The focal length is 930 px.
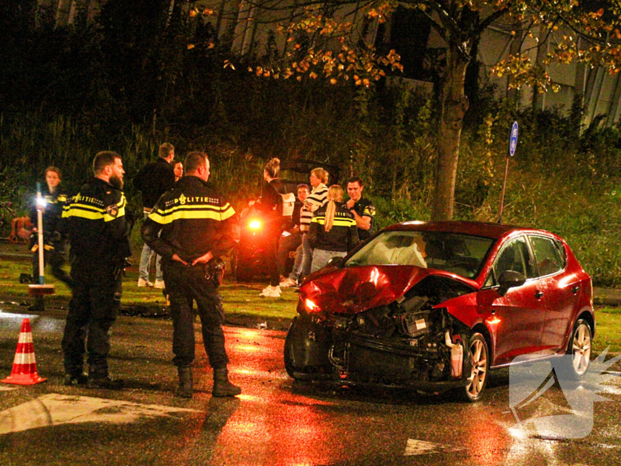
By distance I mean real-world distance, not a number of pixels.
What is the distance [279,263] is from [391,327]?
7.14 metres

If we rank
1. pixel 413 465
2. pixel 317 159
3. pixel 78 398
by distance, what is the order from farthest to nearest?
1. pixel 317 159
2. pixel 78 398
3. pixel 413 465

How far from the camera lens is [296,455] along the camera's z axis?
6.08 m

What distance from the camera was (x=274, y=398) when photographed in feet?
25.7

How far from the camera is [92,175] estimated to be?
70.4 feet

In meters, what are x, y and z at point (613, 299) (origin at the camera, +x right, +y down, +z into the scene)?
(5.41, 1.19, 16.61)

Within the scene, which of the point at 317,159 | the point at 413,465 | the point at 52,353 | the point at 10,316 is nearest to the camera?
the point at 413,465

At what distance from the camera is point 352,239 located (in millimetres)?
12512

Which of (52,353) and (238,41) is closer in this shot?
(52,353)

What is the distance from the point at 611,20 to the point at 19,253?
39.3 feet

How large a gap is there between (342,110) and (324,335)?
1970 cm

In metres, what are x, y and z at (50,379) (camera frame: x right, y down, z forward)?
(-2.22, 1.24, 7.97)

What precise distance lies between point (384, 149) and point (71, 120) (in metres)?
8.56

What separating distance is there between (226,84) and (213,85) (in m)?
0.57

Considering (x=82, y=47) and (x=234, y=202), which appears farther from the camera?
(x=82, y=47)

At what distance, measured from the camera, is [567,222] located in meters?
25.7

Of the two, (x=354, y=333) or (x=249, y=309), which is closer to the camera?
(x=354, y=333)

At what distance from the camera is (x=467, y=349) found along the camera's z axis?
7953 mm

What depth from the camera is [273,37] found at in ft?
91.3

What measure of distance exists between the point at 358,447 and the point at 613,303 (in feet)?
37.1

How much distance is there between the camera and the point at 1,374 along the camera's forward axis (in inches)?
317

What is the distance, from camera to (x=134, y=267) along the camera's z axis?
17333 millimetres

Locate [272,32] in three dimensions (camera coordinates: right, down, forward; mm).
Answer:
(-1143, -6001, 27930)
